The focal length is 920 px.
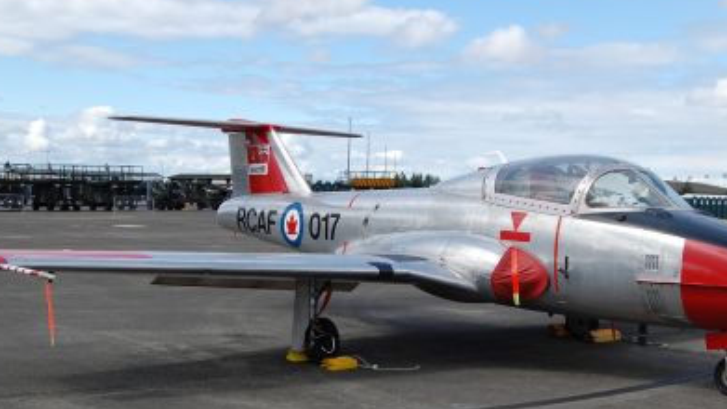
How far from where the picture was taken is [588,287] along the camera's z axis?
9.03 metres

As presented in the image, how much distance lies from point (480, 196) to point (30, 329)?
6186 millimetres

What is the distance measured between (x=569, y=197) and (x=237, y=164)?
7.57 metres

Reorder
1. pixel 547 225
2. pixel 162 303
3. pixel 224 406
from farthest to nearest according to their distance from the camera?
1. pixel 162 303
2. pixel 547 225
3. pixel 224 406

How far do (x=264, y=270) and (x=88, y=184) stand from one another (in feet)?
180

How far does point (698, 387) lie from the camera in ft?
28.9

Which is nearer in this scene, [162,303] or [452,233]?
[452,233]

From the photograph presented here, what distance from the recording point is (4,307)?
570 inches

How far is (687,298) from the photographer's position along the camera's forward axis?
27.0ft

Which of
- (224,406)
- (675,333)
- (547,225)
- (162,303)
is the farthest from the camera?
(162,303)

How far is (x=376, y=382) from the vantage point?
9.04 metres

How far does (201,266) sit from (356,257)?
195 cm

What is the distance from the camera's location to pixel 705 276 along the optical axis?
811 cm

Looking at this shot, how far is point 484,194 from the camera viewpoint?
10.5m

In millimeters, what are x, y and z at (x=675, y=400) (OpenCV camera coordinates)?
(2848, 1790, 8197)

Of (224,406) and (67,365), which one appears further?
(67,365)

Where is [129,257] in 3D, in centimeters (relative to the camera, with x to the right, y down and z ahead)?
(-226, 52, 906)

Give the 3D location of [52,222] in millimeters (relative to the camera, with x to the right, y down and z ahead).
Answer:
(-13937, 806, 42281)

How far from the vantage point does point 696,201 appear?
5963 cm

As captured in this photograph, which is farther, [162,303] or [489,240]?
[162,303]

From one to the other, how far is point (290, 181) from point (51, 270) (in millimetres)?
6899

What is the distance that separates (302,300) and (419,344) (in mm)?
2071

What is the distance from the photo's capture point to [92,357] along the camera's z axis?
1025 centimetres
